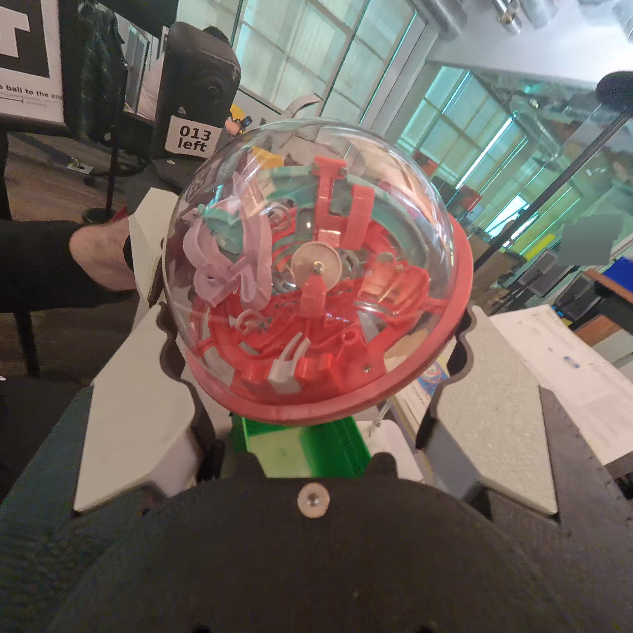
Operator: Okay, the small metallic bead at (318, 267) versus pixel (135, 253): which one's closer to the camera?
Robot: small metallic bead at (318, 267)
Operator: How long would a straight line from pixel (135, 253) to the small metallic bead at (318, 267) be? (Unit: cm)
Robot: 10.5
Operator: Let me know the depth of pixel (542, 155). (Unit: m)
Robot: 4.758
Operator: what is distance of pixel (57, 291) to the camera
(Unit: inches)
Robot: 11.1
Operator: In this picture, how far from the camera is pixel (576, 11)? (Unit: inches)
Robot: 97.7
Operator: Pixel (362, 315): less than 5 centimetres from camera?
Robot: No.
